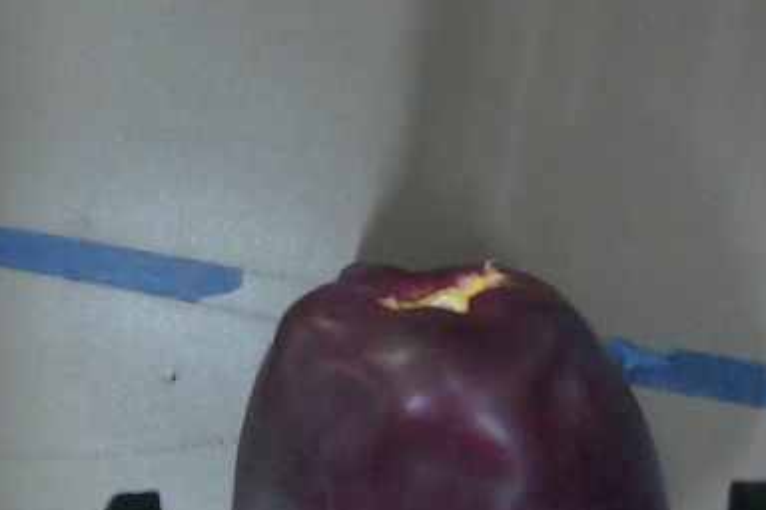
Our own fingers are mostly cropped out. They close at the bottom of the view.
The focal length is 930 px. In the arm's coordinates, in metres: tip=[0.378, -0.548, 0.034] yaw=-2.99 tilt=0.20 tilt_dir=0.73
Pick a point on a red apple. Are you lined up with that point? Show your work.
Red apple: pixel (449, 491)
Going straight down, the gripper lands at: (439, 506)
Offset right in the picture ≈ 0.003 m
Offset up in the picture ≈ 0.016 m
Picture right, in the arm's axes = (cos(yaw), sin(yaw)) = (cos(-2.99), sin(-2.99)) = (-0.989, -0.151)
Picture up, in the arm's axes = (-sin(yaw), cos(yaw)) = (0.151, -0.989)
Move = offset right × picture right + offset up × picture up = 0.003 × (-0.989, -0.151) + 0.016 × (0.151, -0.989) = (-0.001, -0.016) m
New position = tip + move = (0.378, -0.548) + (-0.001, -0.016) = (0.377, -0.564) m
Distance to move = √((-0.001)² + (-0.016)²) = 0.016 m
Lined up (within 0.02 m)? 0.016 < 0.02, so yes
